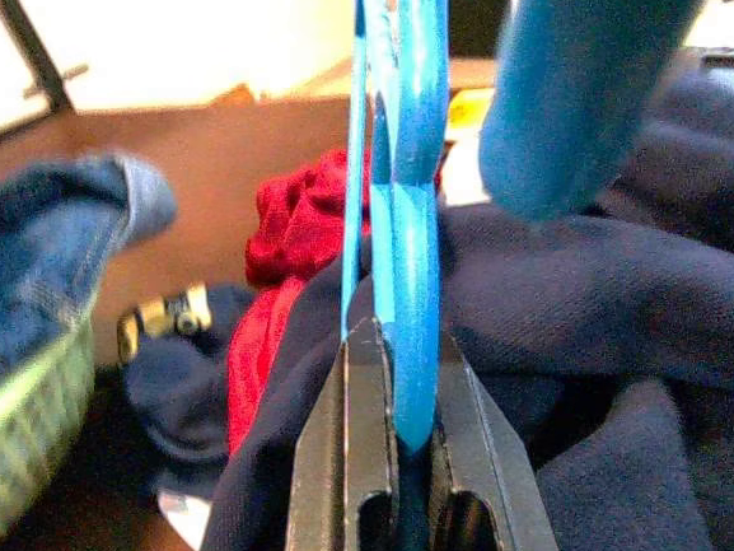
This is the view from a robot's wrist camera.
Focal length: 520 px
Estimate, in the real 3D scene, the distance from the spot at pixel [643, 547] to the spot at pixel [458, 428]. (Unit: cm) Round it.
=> around 5 cm
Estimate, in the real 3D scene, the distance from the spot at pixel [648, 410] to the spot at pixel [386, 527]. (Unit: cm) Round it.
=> around 7 cm
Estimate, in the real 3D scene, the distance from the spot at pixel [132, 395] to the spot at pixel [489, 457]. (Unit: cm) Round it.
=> around 22 cm
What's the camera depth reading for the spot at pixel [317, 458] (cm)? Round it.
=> around 7 cm
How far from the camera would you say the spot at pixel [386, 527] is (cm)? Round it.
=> around 7 cm
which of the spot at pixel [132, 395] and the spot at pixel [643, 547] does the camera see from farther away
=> the spot at pixel [132, 395]
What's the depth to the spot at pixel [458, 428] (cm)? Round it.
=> around 7 cm
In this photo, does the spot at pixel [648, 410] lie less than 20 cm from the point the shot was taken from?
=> yes
